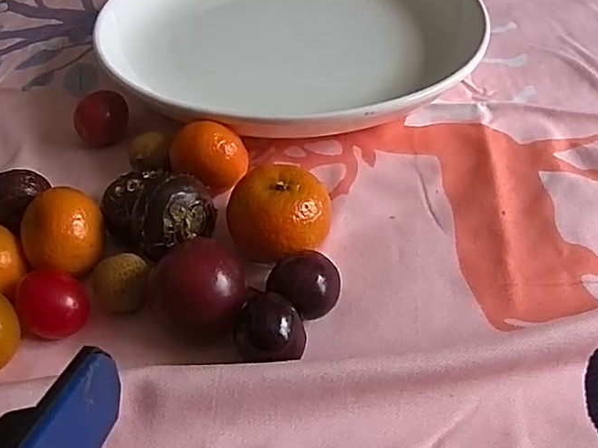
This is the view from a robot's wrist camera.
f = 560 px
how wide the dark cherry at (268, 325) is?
Approximately 2.5 cm.

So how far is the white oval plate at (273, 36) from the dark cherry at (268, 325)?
Approximately 23.2 cm.

